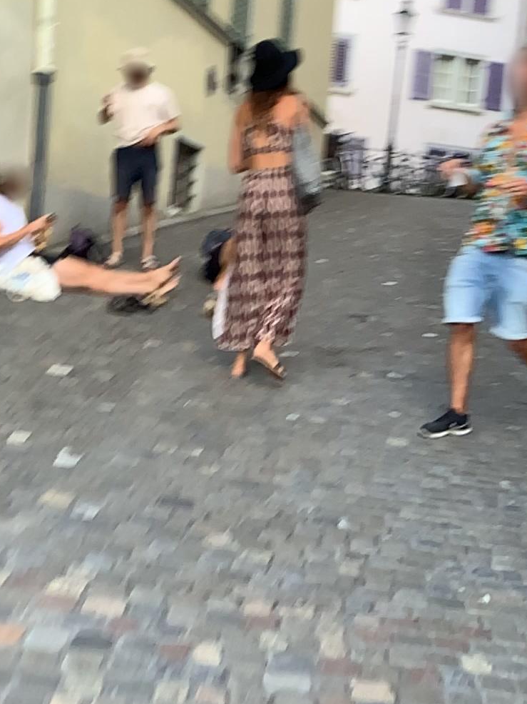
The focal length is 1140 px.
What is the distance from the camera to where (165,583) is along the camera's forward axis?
329 centimetres

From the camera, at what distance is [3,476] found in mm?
4008

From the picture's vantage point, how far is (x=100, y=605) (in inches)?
121

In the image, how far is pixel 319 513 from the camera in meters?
4.04

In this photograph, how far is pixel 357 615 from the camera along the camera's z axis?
3.19m
